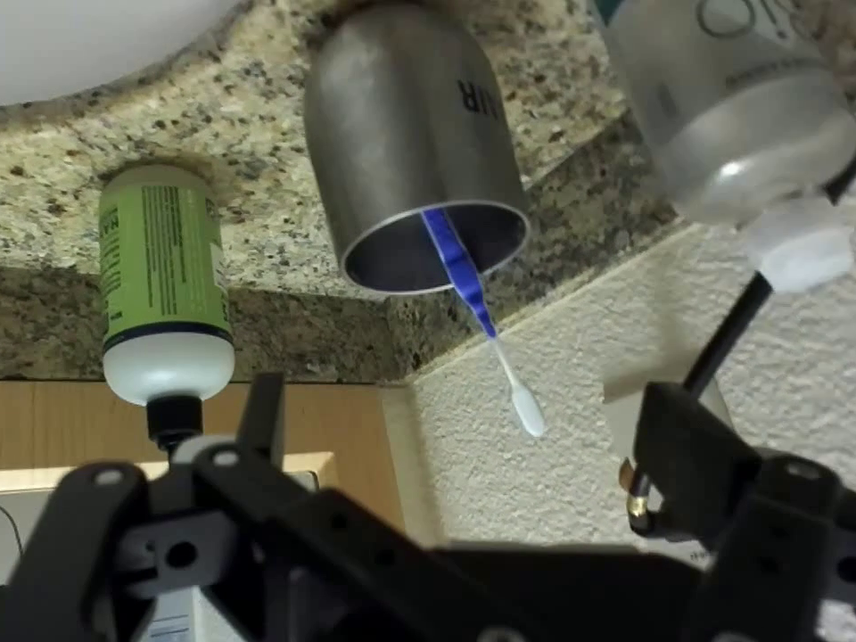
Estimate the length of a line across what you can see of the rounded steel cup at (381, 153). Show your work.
Real size: about 8.4 cm
Endpoints: (314, 170), (506, 122)
Size in the image = sqrt((506 - 314)^2 + (170 - 122)^2) = 198 px
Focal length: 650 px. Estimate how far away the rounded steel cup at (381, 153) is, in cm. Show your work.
Depth = focal length * real size / size in the image = 650 * 8.4 / 198 = 27.6 cm
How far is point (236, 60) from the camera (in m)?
0.301
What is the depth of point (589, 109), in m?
0.389
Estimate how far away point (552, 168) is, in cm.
44.4
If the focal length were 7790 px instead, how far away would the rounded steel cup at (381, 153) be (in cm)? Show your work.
Depth = focal length * real size / size in the image = 7790 * 8.4 / 198 = 330.5 cm
